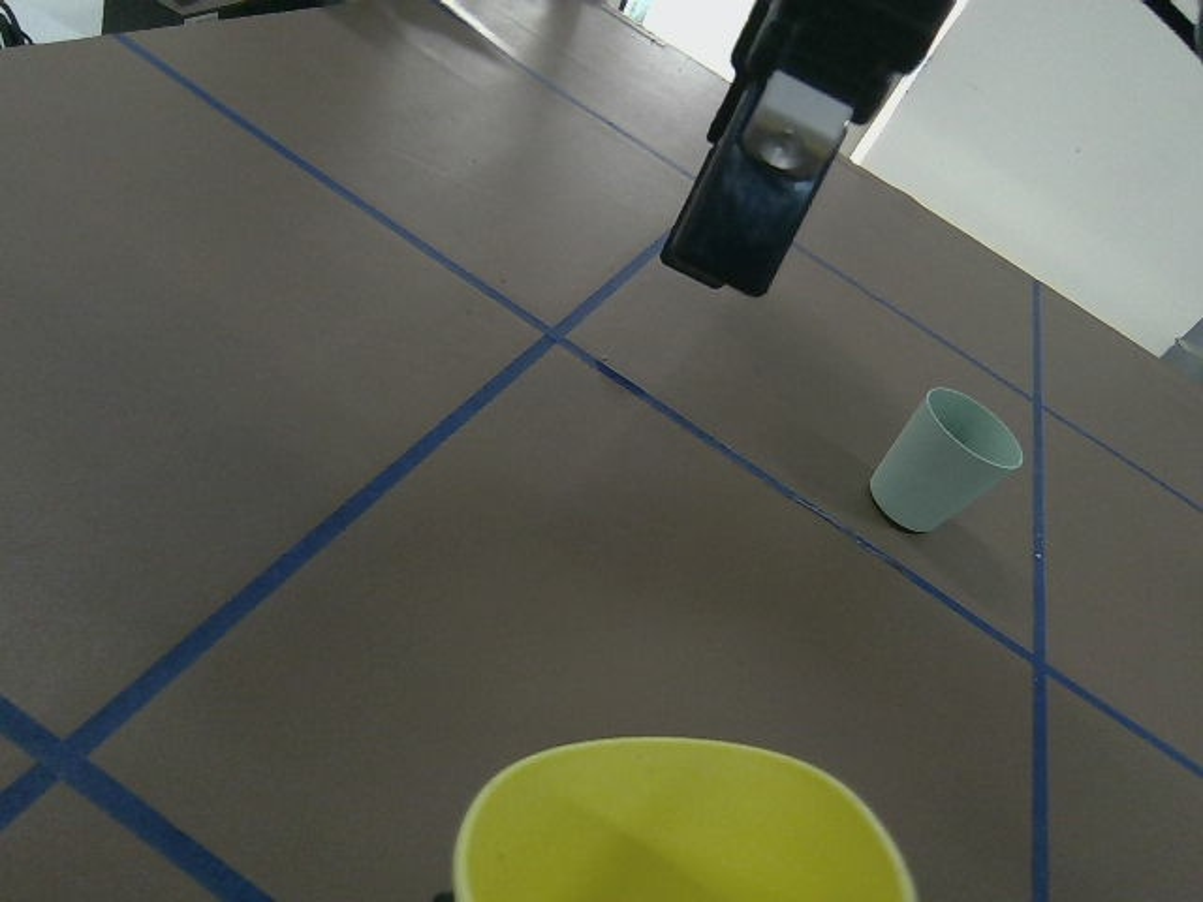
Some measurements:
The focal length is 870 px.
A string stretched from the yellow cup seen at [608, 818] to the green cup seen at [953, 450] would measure 467 millimeters.
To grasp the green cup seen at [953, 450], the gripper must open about 66 millimeters.
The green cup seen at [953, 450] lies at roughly 582 millimeters from the camera.
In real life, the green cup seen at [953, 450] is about 103 millimeters long.
